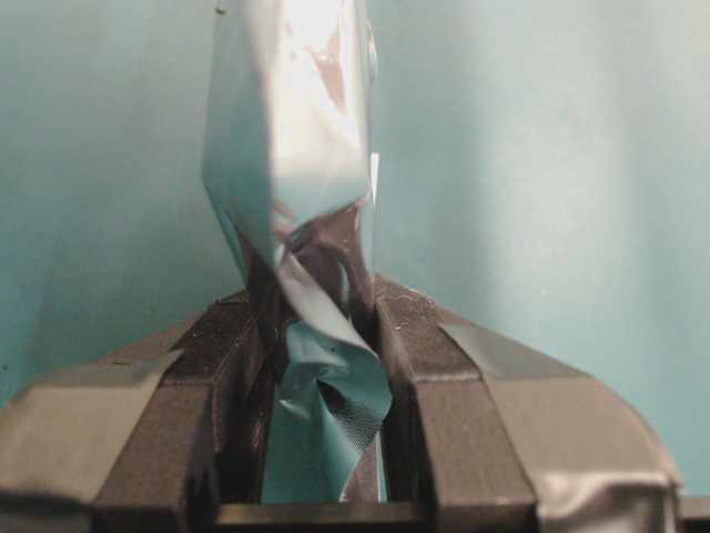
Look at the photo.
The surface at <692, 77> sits 19.9 centimetres from the camera.
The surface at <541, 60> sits 19.9 centimetres from the camera.
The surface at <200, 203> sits 18.5 centimetres from the camera.
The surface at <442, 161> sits 19.1 centimetres from the camera.
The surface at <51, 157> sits 18.8 centimetres from the camera.
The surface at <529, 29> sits 20.2 centimetres from the camera.
